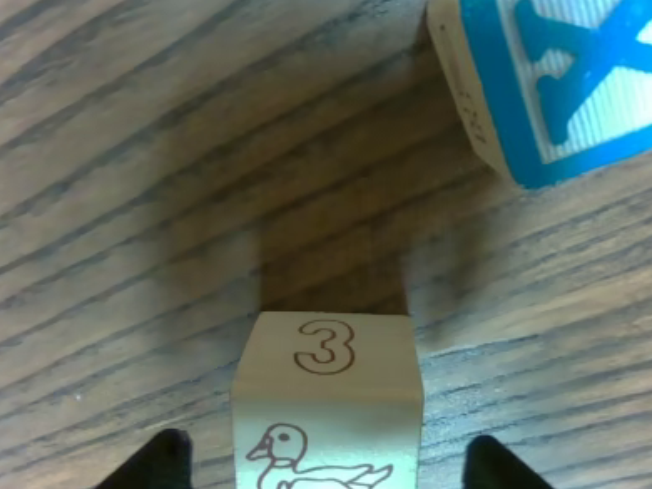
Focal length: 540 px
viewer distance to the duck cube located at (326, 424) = 3.4 in
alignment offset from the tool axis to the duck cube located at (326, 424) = Left 0.1 in, up 0.5 in
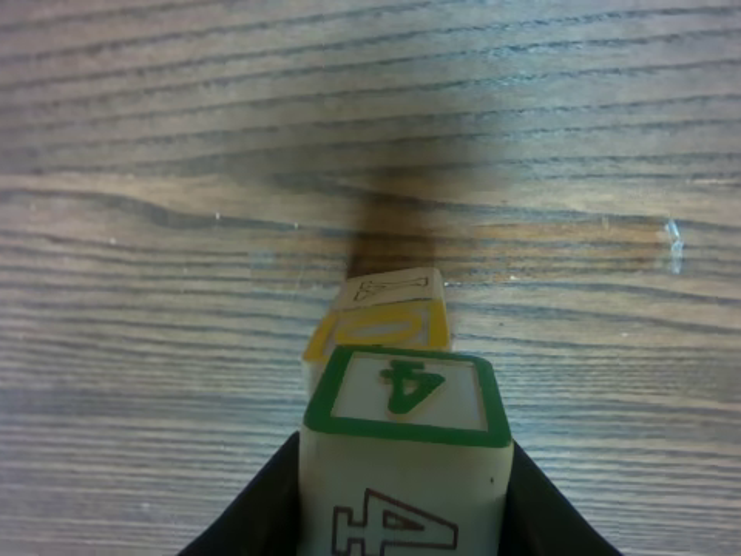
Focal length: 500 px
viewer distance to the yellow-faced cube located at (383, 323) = 4.5 in
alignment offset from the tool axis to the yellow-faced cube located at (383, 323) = Left 0.3 in, up 0.5 in
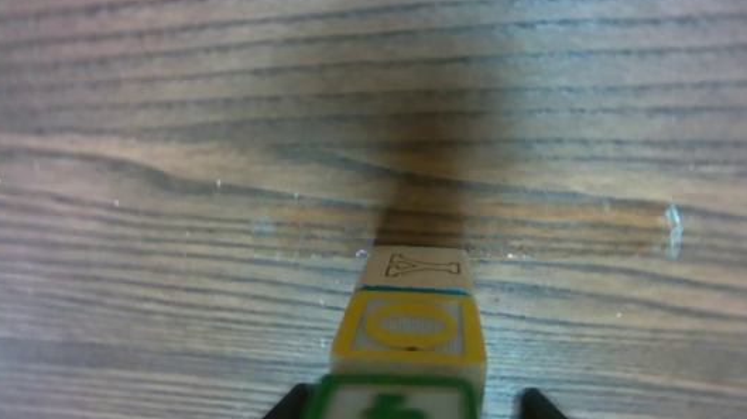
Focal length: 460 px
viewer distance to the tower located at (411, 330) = 3.8 in
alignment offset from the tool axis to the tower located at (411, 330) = Left 0.2 in, up 0.6 in
